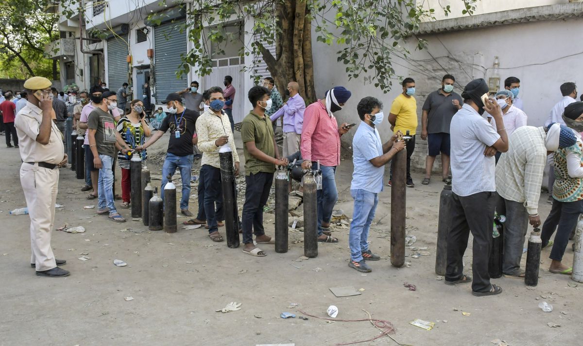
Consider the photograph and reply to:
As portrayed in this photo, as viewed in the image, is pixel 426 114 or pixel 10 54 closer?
pixel 426 114

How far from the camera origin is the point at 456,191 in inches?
174

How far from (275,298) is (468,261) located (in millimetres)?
2376

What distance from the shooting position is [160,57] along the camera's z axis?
19.0 metres

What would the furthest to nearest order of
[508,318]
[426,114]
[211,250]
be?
[426,114], [211,250], [508,318]

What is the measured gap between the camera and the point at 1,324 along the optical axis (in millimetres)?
3811

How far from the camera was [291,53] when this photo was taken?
33.4ft

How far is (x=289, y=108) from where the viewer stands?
8.57 meters

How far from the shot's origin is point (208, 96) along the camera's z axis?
665 cm

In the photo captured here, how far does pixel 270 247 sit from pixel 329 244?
0.75m

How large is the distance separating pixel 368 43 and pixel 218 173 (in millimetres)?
5547

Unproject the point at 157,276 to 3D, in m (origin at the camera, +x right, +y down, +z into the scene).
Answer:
(-1.37, 1.06, 5.00)

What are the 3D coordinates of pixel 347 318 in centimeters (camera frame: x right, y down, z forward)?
(46, 120, 404)

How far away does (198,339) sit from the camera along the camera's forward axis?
366 centimetres

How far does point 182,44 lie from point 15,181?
8.64 m

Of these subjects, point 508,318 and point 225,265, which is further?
point 225,265

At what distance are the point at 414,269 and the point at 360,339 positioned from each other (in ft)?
5.72

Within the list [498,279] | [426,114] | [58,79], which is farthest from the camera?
[58,79]

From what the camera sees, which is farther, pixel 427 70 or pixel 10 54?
pixel 10 54

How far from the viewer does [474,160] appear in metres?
4.26

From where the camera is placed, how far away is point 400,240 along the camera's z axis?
511 centimetres

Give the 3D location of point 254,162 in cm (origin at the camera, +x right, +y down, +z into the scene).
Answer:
(-43, -12, 561)

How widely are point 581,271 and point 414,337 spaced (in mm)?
2230
